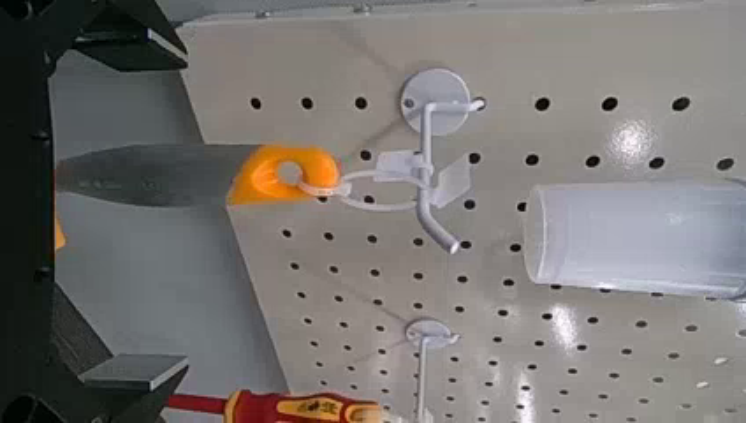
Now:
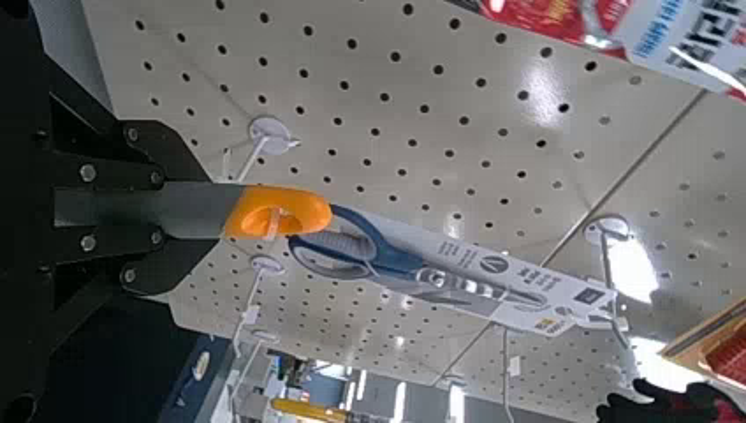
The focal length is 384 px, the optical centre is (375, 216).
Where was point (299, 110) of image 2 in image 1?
[459, 309]
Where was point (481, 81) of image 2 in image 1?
hidden
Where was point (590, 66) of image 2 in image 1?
out of view
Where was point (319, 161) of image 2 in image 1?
[483, 348]
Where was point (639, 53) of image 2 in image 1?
out of view
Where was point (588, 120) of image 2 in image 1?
out of view
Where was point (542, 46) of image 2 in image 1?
out of view
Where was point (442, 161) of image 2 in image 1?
[632, 331]
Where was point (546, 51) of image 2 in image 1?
out of view
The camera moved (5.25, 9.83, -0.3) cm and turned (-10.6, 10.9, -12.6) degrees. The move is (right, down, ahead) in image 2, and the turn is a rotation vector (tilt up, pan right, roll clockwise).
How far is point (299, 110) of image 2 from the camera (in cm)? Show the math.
Match in image 1: (459, 309)
Lens distortion: small
Without the rotation = (459, 309) rotated by (10.6, -10.9, 12.6) degrees = (370, 243)
Parallax in y = 243 - 110 = 133 px
Pixels from centre = 243 - 216 = 27 px
Depth = (focal length * move down - pixels from centre * move ahead) / parallax = (384 * 9.83 - 27 * (-0.3)) / 133 = (3774.72 - (-8.1)) / 133 = 3782.82 / 133 = 28.4 cm
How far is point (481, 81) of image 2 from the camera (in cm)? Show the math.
Match in image 1: hidden, so can't triangulate
Depth ≈ 24.6 cm
